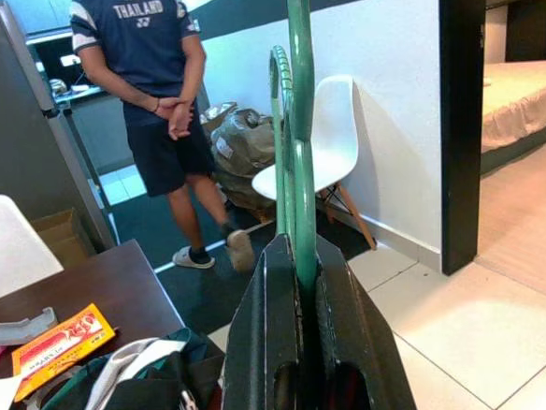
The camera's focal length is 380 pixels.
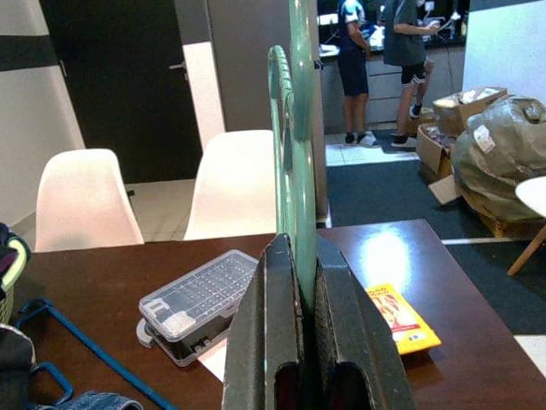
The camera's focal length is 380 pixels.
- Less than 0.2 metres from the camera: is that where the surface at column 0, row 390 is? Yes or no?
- no
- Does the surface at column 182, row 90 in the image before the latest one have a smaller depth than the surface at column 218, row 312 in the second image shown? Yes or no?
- no
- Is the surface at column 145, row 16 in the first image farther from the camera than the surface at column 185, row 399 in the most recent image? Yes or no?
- yes
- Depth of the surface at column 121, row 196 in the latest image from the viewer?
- 1.05 metres
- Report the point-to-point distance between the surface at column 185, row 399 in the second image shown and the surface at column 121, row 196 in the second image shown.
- 0.76 metres
